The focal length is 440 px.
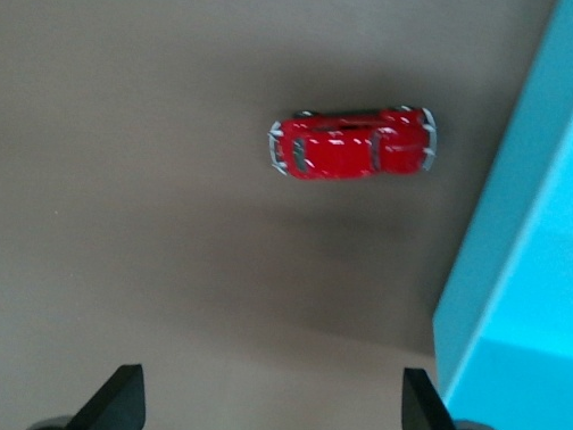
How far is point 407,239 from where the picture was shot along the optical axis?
356 millimetres

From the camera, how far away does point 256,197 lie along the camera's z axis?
1.181ft

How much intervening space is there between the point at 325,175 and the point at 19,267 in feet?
1.026

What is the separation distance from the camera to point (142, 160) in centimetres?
36.1

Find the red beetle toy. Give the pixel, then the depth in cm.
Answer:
(350, 143), 30.0 cm

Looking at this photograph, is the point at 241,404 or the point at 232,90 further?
the point at 241,404

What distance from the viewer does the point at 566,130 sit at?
0.191 meters

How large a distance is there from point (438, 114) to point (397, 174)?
53 millimetres

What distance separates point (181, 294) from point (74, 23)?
0.236 m

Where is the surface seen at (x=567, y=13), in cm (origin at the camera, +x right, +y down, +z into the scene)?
(15.9, -11.4, 24.1)

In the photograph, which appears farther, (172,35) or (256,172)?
(256,172)

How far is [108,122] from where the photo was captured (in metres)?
0.351

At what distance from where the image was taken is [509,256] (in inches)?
8.75

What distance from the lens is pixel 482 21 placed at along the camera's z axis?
283mm

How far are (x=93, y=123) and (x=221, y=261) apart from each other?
15.2cm

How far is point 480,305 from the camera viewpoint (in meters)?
0.251

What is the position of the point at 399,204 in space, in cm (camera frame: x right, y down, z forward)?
(9.0, -0.8, 34.5)

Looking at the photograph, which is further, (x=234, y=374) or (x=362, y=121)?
(x=234, y=374)
